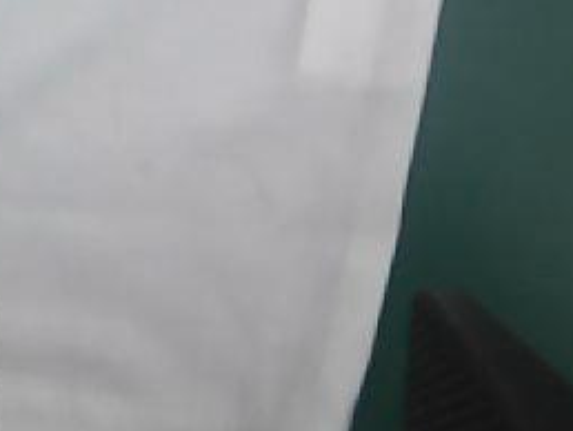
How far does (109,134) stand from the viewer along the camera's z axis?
204 mm

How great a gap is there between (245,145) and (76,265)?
39mm

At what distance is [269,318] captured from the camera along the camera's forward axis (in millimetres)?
202

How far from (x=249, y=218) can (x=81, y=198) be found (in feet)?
0.11

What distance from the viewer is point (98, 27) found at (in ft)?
0.67

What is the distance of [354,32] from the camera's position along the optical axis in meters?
0.20

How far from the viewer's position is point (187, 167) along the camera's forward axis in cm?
20.4

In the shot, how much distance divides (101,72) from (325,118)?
0.142 ft

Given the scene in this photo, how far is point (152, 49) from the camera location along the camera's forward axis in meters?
0.20

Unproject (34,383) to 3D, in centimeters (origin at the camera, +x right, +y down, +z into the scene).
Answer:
(-4.7, 3.1, 20.6)

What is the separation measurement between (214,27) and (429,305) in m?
0.10

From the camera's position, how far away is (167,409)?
0.20 m

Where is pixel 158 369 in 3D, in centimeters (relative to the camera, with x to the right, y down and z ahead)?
(-2.4, 2.8, 20.5)

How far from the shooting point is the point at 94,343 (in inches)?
8.10

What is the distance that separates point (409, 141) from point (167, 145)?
0.04 m

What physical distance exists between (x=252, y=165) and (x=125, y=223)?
2.6 cm

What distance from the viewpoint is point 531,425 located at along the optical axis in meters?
0.09

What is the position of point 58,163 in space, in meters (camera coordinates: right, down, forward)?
(-0.043, -0.010, 0.205)
